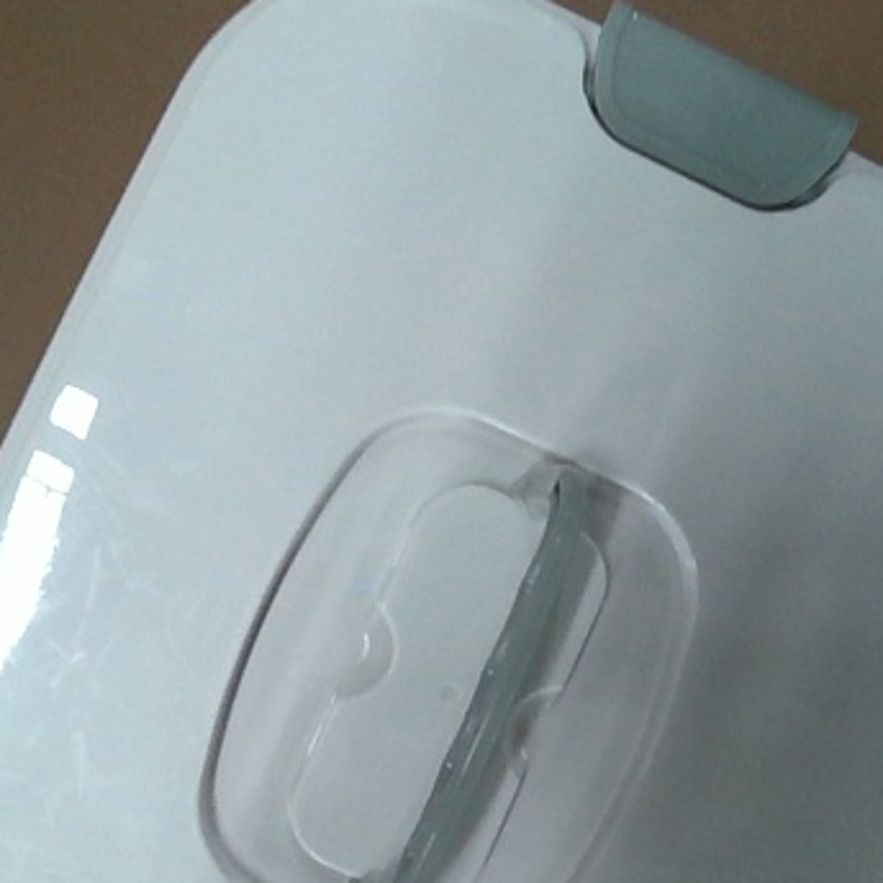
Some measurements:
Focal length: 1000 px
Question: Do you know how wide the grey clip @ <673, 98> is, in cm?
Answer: approximately 2.9 centimetres

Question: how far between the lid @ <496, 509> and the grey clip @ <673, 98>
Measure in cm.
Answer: approximately 10.4 centimetres

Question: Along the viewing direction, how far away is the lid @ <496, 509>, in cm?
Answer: approximately 23.1 centimetres

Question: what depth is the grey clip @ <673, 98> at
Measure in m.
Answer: approximately 0.230 metres

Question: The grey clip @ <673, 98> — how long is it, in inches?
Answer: approximately 2.4 inches

